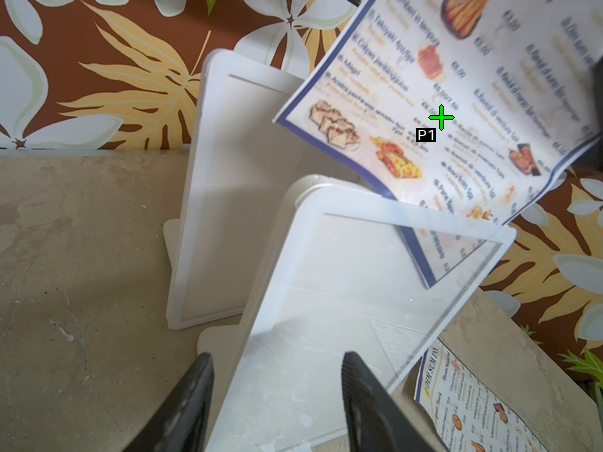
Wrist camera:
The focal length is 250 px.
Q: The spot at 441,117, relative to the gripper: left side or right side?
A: Looks like right.
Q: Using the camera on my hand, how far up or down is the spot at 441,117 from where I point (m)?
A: 0.074 meters up in the tool frame.
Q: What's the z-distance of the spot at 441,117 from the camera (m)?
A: It's about 0.135 meters away.
